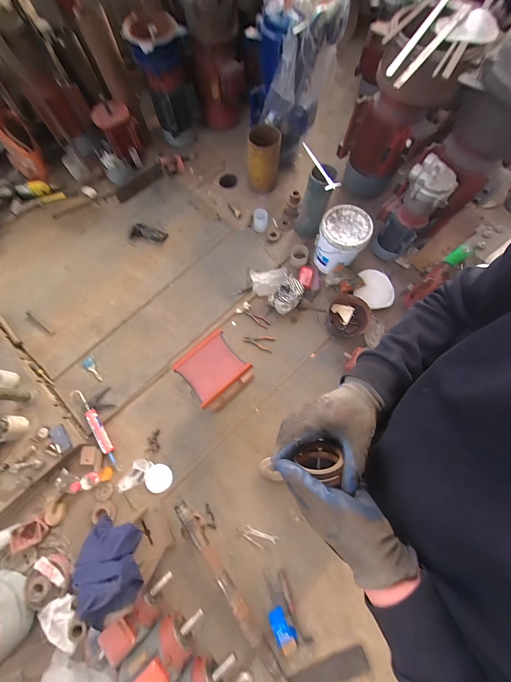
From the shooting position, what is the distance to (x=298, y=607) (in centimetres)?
112.9

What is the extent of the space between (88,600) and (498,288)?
1283 millimetres

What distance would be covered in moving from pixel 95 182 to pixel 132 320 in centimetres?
122.3

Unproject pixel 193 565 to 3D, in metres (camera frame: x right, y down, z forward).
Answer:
(-0.304, 1.095, 1.223)

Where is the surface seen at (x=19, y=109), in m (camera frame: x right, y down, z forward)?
(-1.627, -1.600, 1.735)

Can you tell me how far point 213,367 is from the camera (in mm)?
1181

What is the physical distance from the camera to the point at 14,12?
1.32 metres

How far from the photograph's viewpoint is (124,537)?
3.021 ft

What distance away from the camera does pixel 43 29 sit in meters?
1.42

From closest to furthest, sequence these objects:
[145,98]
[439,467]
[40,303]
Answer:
[439,467] < [40,303] < [145,98]

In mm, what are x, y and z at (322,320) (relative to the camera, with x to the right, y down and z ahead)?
(419, -127, 1569)

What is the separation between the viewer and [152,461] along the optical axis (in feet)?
4.30

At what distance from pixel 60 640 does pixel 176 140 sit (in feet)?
9.40

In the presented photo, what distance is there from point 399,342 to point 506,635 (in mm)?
303

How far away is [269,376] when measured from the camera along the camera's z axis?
1444mm

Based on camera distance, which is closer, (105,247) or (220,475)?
(220,475)

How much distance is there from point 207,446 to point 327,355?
0.85 m

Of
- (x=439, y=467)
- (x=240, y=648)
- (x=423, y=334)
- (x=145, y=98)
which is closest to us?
(x=439, y=467)

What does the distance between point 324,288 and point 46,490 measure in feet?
6.36

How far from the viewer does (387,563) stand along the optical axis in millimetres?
268

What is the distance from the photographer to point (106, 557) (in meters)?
0.85

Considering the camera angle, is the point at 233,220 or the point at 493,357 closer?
the point at 493,357

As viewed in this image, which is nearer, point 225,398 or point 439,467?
point 439,467
